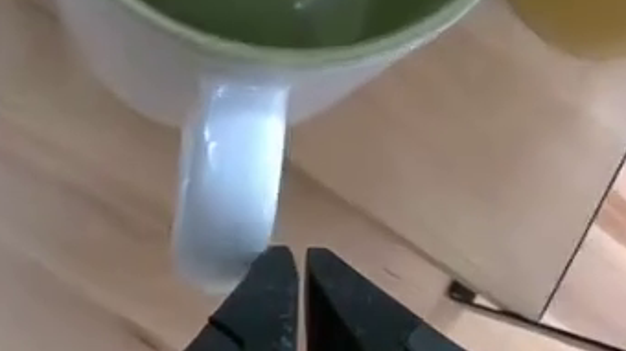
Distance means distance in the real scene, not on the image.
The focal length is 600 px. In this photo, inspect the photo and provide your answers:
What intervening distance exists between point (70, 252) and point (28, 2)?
0.306 ft

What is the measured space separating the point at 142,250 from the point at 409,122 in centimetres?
10.6

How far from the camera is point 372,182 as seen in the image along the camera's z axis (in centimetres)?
19.6

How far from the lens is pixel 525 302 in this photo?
20.8 cm

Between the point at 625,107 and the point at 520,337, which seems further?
the point at 520,337

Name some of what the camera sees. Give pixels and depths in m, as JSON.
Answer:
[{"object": "thin raised board", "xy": [566, 237], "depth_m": 0.213}]

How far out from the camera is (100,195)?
0.701 feet

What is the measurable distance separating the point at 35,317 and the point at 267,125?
14.6cm

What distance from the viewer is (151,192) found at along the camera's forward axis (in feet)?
0.718

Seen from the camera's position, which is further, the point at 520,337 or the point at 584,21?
the point at 520,337

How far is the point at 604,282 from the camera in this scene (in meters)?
0.272

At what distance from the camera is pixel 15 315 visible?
0.668 feet

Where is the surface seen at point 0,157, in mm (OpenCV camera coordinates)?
(-112, -7, 204)

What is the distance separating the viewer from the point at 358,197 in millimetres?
195

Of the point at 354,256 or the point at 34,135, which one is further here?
the point at 354,256

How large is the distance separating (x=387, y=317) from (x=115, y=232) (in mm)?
159

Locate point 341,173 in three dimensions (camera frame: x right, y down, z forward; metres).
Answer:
(0.008, -0.001, 0.193)

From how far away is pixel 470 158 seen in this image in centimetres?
20.6
